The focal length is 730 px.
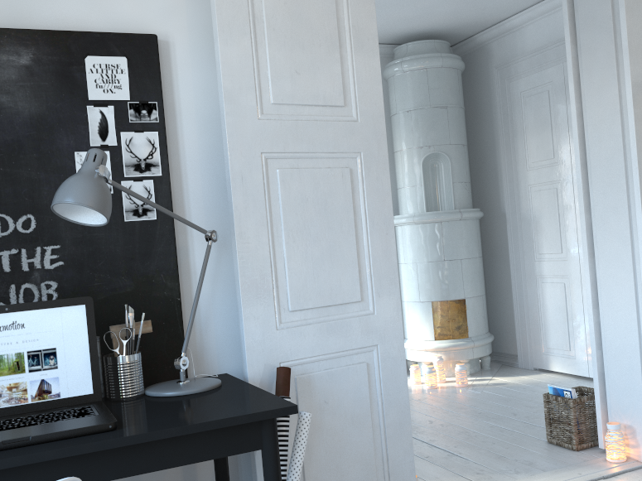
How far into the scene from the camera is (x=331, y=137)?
2.66 meters

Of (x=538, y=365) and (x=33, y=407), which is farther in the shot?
(x=538, y=365)

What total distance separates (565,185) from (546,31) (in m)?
1.19

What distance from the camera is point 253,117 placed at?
249cm

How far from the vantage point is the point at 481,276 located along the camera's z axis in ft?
19.6

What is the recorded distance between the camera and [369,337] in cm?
270

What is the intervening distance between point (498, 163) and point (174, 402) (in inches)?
185

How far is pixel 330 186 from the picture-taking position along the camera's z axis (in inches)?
104

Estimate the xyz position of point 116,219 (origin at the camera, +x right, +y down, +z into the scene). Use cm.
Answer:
(-66, -7, 241)

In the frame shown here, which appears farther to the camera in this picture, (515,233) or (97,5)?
(515,233)

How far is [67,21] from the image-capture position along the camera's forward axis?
7.96ft

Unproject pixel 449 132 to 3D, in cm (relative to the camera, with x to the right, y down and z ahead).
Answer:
(104, -87, 590)

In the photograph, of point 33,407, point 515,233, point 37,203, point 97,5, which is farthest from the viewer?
point 515,233

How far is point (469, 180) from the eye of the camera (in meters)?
6.05

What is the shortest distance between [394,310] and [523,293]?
3426 mm

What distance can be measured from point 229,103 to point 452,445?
2416 mm

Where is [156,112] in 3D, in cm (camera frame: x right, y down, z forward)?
(-55, -43, 247)

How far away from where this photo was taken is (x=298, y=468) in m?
2.23

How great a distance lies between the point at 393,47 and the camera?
628cm

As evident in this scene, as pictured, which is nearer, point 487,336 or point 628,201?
point 628,201

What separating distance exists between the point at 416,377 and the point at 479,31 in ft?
9.51

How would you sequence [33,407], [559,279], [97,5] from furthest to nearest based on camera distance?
1. [559,279]
2. [97,5]
3. [33,407]

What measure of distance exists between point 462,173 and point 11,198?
4250 millimetres
